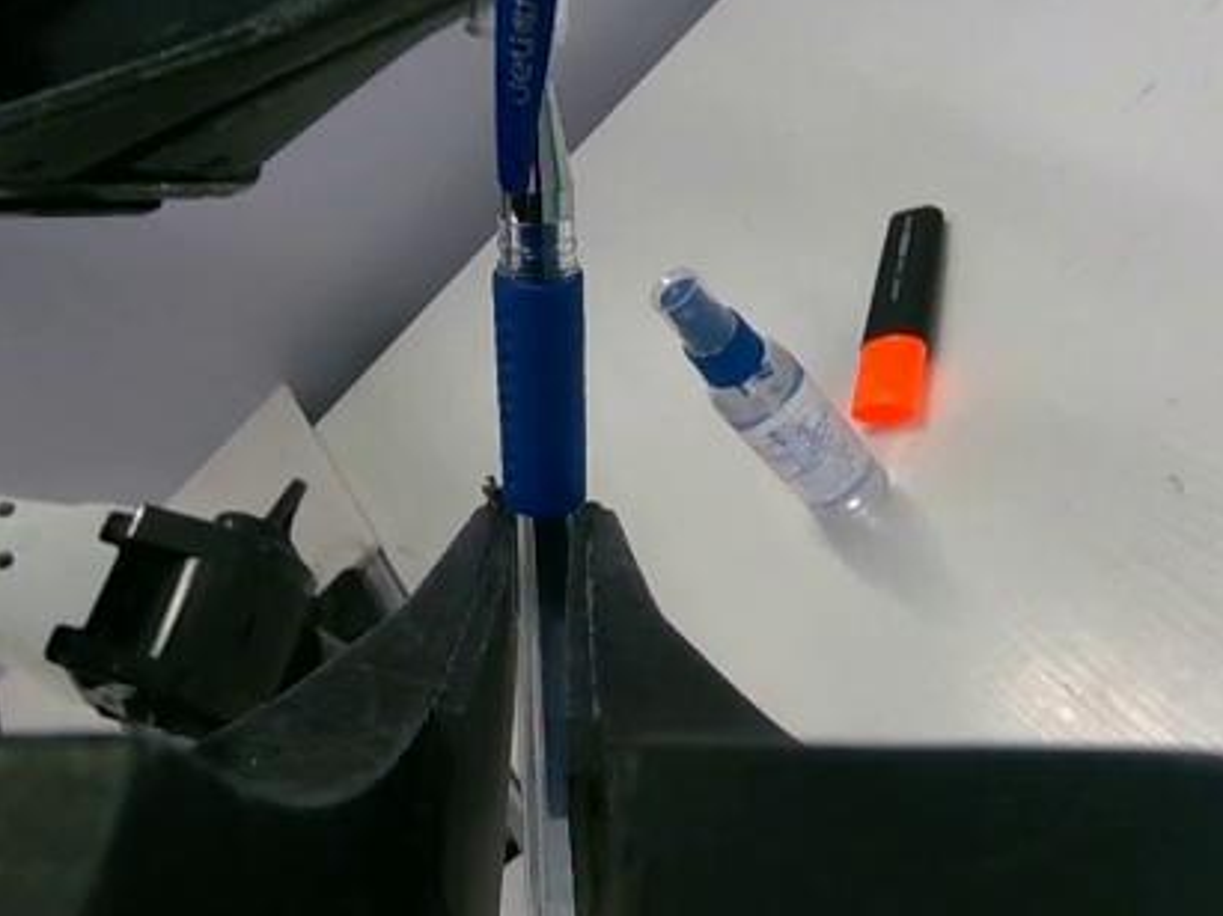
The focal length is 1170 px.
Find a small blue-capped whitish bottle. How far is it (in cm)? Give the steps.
Position in the image: (760, 385)
Edges: (733, 424), (798, 367)
Apparent size = sqrt((798 - 733)^2 + (424 - 367)^2) = 86 px
True size ≈ 2.9 cm
Depth = focal length * true size / apparent size = 1170 * 2.9 / 86 = 39.5 cm
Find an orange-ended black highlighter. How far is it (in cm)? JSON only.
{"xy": [900, 331], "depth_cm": 45.5}
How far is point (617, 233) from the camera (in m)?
0.634
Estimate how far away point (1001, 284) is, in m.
0.459
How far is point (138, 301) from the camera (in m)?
0.676
